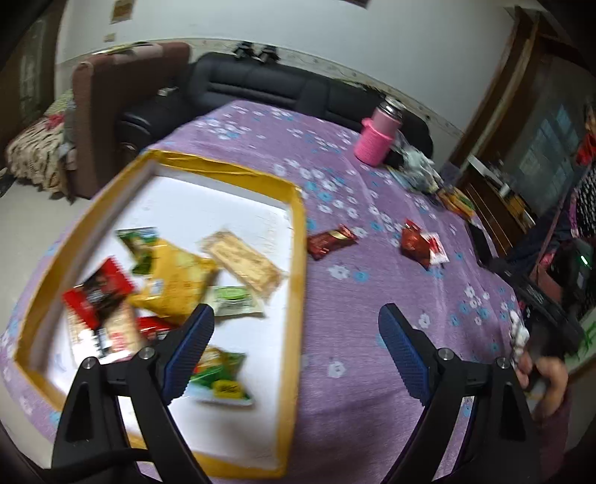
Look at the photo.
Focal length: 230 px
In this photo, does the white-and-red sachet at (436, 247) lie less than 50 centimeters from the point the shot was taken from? Yes.
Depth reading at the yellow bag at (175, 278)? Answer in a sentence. That's 16.5 centimeters.
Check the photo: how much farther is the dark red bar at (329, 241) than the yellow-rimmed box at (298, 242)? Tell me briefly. 5.0 centimeters.
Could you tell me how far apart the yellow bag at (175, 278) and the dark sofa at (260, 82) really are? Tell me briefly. approx 144.3 centimeters
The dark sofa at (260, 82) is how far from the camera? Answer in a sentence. It's about 115.3 centimeters away.
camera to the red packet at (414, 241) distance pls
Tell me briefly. Estimated at 33.0 centimeters.
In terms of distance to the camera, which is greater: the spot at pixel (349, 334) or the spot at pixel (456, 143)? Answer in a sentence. The farther one is the spot at pixel (456, 143).
